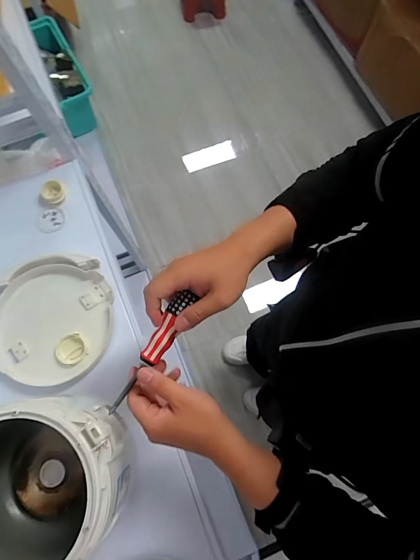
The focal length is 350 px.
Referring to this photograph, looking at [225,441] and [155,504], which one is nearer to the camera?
[225,441]

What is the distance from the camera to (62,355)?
612mm

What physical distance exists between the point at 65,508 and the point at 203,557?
0.750 ft

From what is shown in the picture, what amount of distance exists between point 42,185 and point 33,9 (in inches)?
73.35

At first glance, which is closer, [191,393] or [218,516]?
[191,393]

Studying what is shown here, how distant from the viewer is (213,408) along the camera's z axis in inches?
15.44

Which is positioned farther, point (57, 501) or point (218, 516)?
point (218, 516)

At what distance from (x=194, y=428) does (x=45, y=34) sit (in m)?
1.98

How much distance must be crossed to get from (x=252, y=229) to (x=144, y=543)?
50.3 cm

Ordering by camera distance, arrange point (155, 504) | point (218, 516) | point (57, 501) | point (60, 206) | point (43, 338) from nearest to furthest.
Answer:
1. point (57, 501)
2. point (155, 504)
3. point (43, 338)
4. point (60, 206)
5. point (218, 516)

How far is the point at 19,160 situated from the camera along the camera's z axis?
4.452 ft

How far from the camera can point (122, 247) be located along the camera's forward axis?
148.0 centimetres

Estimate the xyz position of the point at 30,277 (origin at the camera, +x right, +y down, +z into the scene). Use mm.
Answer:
(-326, -4, 640)

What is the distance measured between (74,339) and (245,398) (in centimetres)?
99.5

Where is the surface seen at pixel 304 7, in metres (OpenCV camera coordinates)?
(0.556, -1.611, 2.079)

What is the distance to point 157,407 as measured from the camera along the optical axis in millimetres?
408

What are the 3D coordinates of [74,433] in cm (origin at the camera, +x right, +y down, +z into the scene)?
(-15.5, 17.5, 40.3)

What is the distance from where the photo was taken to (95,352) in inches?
24.00

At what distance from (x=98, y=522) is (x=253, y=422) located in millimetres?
1159

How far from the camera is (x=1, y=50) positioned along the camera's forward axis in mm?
493

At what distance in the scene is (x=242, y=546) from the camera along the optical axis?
1.26 meters

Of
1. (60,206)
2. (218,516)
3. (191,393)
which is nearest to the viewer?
(191,393)

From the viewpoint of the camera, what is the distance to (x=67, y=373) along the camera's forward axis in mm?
602
